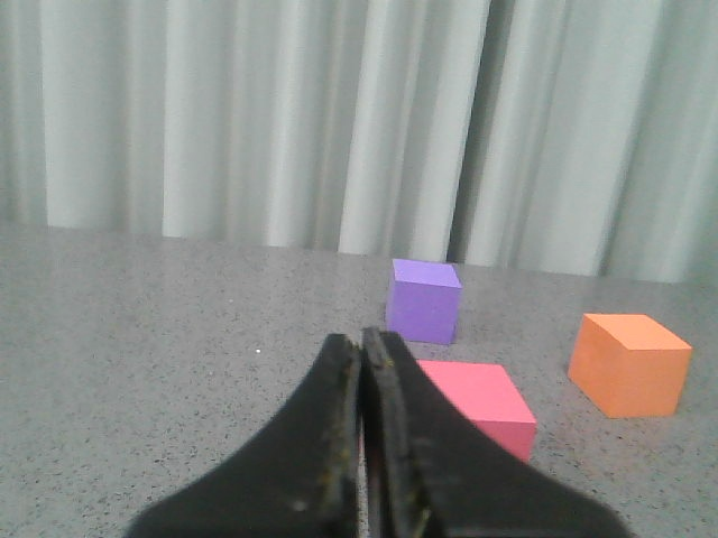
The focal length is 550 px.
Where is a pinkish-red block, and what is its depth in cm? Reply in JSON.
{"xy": [482, 397], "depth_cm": 32.6}
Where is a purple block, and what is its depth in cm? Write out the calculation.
Pixel: (425, 298)
Edges: (418, 341), (429, 262)
Size in pixels = √((429 - 418)² + (341 - 262)²) = 80 px
Physical size ≈ 7.7 cm
Depth = focal length × physical size / size in pixels = 550 × 7.7 / 80 = 52.9 cm
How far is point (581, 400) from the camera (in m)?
0.450
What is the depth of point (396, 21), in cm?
66.1
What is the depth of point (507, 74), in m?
0.681
